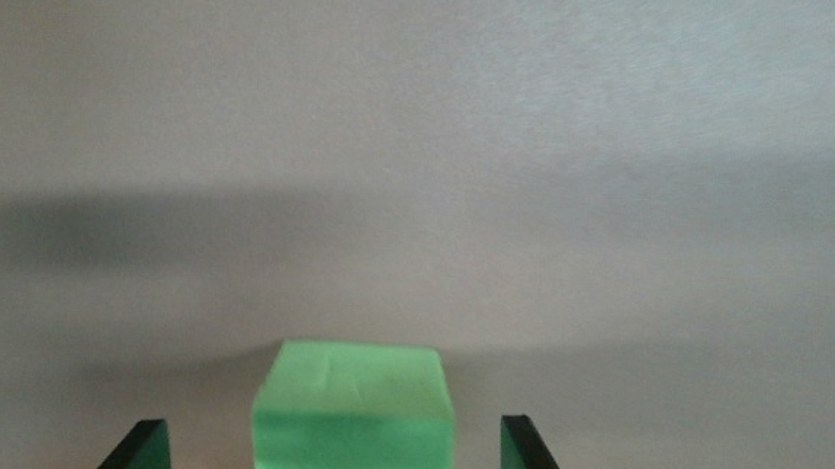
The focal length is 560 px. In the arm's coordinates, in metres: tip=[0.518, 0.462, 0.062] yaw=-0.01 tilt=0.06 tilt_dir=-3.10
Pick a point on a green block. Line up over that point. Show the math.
Green block: at (352, 417)
Where the gripper would land: (336, 424)
Error right in the picture ≈ 0.005 m
Error up in the picture ≈ 0.003 m
Picture right, in the arm's axes = (cos(yaw), sin(yaw)) = (cos(-0.01), sin(-0.01)) = (1.000, -0.010)
Picture up, in the arm's axes = (-sin(yaw), cos(yaw)) = (0.010, 1.000)
Move = error right × picture right + error up × picture up = 0.005 × (1.000, -0.010) + 0.003 × (0.010, 1.000) = (0.005, 0.003) m
New position = tip + move = (0.518, 0.462) + (0.005, 0.003) = (0.523, 0.465) m
Distance to move = √(0.005² + 0.003²) = 0.006 m
Lined up to begin with (within 0.02 m)? 0.006 < 0.02, so yes
